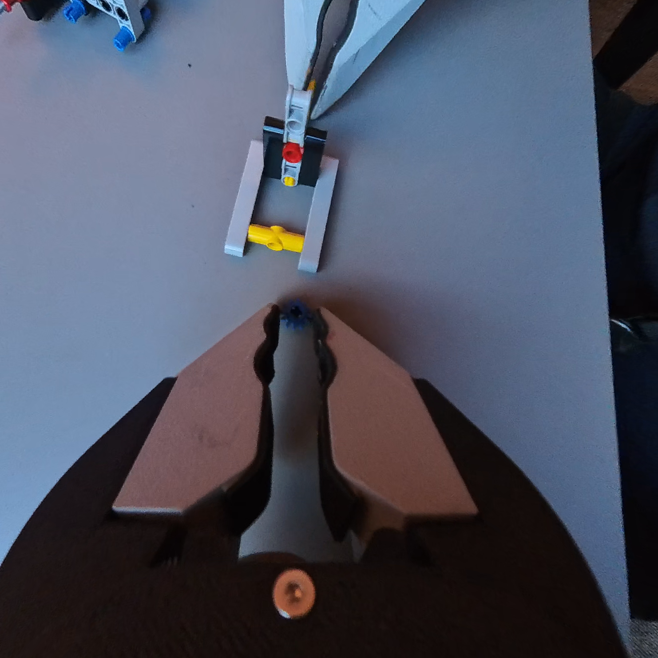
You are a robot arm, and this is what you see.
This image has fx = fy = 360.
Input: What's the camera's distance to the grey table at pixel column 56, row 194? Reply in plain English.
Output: Somewhere near 14.6 centimetres.
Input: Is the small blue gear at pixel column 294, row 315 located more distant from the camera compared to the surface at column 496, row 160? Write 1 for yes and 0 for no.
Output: 0
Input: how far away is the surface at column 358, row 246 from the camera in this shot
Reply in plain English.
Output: Approximately 16.7 centimetres.
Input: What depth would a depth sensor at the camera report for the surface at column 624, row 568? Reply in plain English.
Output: Roughly 15.9 centimetres.
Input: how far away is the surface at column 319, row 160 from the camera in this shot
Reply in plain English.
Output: I'd estimate 15.1 centimetres.
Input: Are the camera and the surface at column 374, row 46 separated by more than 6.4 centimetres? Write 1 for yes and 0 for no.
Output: 1
